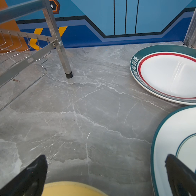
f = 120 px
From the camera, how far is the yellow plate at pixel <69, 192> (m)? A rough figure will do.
The yellow plate at pixel <69, 192> sits about 0.14 m away.
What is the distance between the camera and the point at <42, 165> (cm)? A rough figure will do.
Approximately 9 cm.
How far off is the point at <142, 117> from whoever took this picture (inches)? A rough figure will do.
Maybe 8 in.
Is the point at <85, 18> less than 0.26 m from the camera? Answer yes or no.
No.
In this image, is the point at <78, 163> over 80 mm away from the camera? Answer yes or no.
Yes.
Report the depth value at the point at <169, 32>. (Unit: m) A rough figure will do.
Its depth is about 0.39 m.
